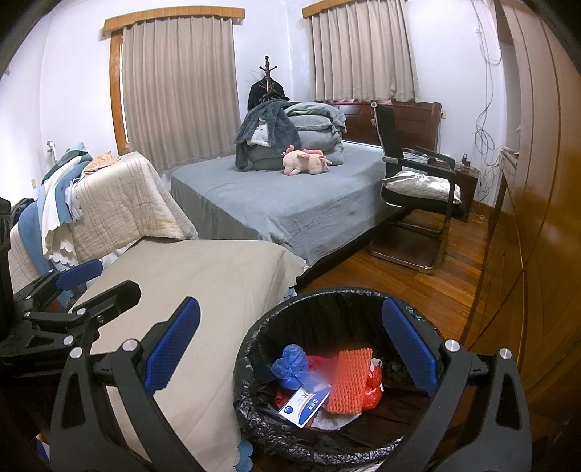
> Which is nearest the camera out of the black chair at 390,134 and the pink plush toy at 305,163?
The black chair.
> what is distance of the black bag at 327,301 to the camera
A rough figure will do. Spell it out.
Seventeen inches.
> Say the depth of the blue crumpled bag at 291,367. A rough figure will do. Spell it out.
Thirteen inches.
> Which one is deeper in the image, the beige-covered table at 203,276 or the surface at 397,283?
The surface at 397,283.
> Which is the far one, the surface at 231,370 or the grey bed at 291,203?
The grey bed at 291,203.
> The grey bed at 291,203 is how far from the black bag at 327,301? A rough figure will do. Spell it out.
Twenty-four inches.
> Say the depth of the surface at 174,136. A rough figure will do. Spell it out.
Eighty-five inches.
